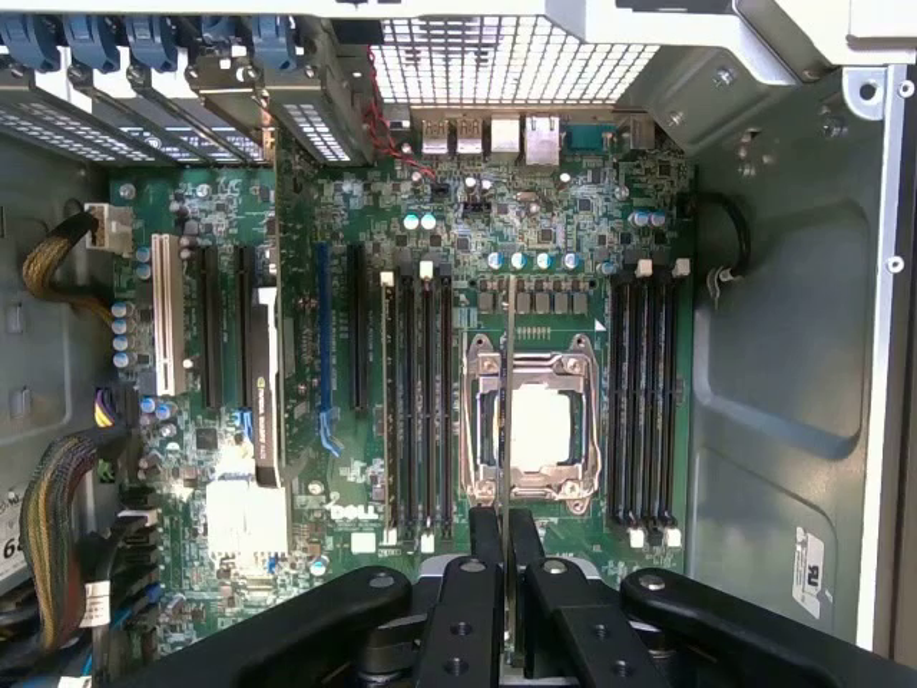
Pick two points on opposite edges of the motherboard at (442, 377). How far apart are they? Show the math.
Actual size ~ 30.7 cm
Edges: (141, 397), (689, 361)
Apparent size = sqrt((689 - 141)**2 + (397 - 361)**2) = 549 px
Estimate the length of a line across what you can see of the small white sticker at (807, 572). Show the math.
Actual size ~ 2.9 cm
Edges: (806, 609), (810, 533)
Apparent size = sqrt((810 - 806)**2 + (609 - 533)**2) = 76 px
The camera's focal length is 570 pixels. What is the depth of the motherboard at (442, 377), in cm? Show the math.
Depth = focal length * actual size / apparent size = 570 * 30.7 / 549 = 31.9 cm
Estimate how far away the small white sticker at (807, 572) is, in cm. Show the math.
Depth = focal length * actual size / apparent size = 570 * 2.9 / 76 = 21.8 cm
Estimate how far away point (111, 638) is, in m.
0.28
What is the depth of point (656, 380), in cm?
31.4
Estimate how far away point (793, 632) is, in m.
0.08
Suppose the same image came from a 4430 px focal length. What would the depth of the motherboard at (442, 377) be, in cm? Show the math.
Depth = focal length * actual size / apparent size = 4430 * 30.7 / 549 = 247.7 cm
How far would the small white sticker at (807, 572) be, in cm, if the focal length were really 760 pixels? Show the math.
Depth = focal length * actual size / apparent size = 760 * 2.9 / 76 = 29.0 cm
